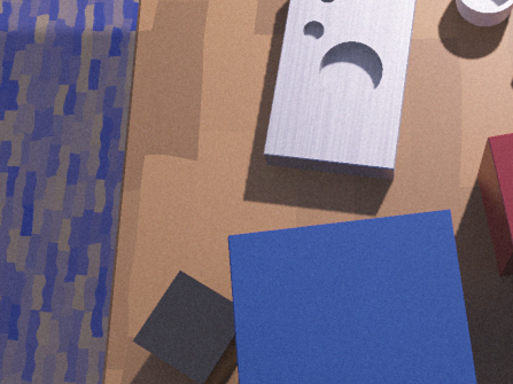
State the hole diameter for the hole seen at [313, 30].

0.4 inches

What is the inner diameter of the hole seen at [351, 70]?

1.3 inches

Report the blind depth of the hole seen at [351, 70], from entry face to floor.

0.3 inches

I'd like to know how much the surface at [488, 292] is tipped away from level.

0°

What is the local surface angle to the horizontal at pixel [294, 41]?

0°

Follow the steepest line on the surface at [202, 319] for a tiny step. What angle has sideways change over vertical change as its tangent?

90°

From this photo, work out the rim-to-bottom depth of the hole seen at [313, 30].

0.2 inches

